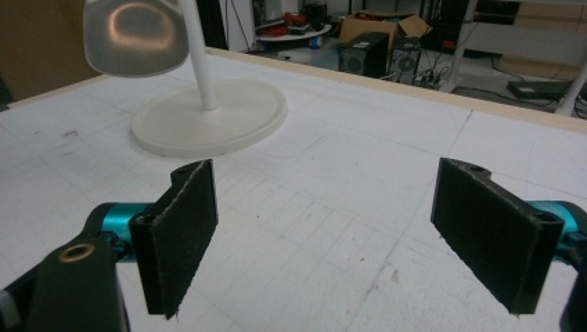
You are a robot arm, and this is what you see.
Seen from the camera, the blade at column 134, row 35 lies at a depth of 11.4 in.
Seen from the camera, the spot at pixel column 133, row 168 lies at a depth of 13.0 in.
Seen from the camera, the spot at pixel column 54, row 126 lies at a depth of 16.7 in.
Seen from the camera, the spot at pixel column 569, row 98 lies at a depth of 59.6 in.
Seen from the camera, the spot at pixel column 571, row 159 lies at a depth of 11.9 in.
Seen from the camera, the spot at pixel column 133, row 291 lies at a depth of 8.2 in.
